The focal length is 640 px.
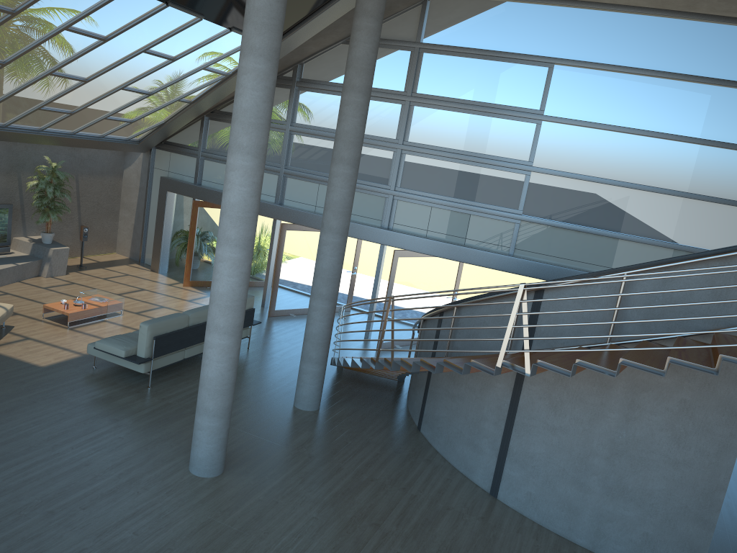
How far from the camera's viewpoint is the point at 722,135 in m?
10.5

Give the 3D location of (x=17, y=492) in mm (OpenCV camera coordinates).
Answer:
(-3345, 2055, 6085)

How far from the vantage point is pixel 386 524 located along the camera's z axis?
6.60 metres

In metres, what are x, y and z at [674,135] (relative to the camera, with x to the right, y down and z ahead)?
(5.09, -2.35, 10.64)

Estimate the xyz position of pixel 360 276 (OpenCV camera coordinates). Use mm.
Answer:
(-224, 11, 18905)

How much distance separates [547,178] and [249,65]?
682 cm

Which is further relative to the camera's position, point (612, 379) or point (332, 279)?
point (332, 279)

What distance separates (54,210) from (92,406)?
8.05m

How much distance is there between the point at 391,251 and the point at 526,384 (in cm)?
1776

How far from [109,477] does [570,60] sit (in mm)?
9453

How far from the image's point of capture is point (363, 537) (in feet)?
20.7

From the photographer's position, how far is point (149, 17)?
9.19 meters

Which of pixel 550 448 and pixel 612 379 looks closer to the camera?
pixel 612 379

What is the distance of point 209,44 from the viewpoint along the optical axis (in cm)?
1074

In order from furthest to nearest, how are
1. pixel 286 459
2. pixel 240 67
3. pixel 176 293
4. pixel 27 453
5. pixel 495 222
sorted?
pixel 176 293 > pixel 495 222 > pixel 286 459 > pixel 27 453 > pixel 240 67

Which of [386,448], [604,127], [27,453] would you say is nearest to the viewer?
[27,453]

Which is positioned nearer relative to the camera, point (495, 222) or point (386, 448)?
point (386, 448)

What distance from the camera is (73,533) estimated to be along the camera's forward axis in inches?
222

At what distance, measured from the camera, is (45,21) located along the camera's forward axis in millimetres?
8559

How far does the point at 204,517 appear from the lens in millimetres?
6195

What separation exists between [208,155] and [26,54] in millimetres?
5275

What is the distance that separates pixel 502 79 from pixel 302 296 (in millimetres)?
5952

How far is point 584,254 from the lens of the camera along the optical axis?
11341 millimetres
